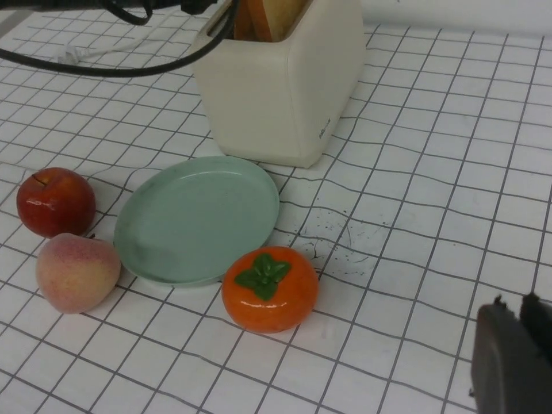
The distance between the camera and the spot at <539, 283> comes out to 0.470 meters.
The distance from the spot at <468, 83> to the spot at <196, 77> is 0.364 meters.
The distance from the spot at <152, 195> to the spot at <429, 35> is 0.472 meters.
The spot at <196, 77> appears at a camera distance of 0.563 meters.
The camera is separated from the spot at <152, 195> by 0.647 meters.
